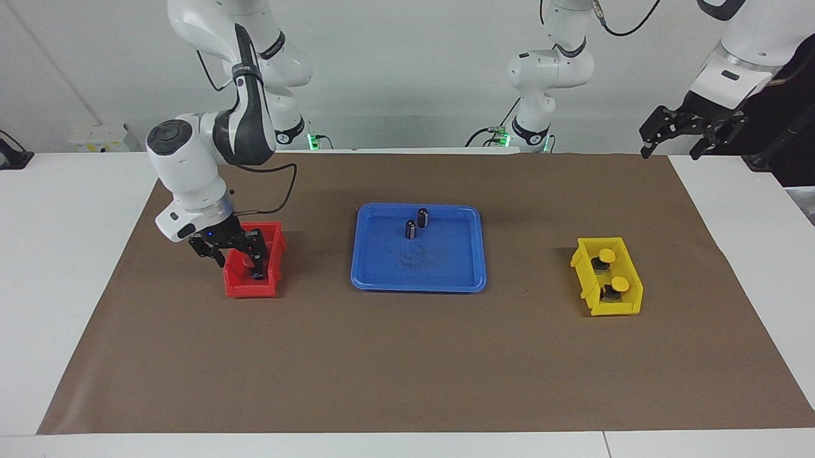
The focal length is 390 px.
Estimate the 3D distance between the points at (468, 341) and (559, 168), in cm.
63.8
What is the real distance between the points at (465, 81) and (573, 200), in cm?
88.1
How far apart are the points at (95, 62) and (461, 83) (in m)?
1.53
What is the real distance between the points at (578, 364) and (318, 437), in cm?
57.3
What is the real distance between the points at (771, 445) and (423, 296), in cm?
76.2
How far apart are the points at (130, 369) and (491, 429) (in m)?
0.78
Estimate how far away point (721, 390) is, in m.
0.84
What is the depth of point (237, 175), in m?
1.17
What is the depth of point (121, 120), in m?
1.84
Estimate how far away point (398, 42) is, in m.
1.60
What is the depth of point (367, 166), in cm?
120.7
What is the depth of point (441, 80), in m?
1.75
